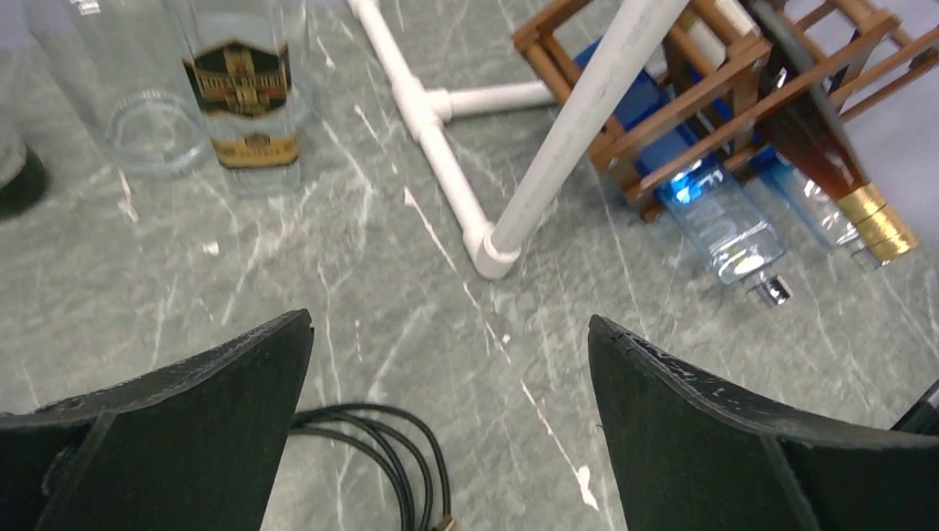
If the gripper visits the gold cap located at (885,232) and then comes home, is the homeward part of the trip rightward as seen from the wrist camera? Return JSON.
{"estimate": "no"}
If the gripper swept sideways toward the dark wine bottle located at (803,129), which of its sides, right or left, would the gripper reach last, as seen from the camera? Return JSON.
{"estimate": "right"}
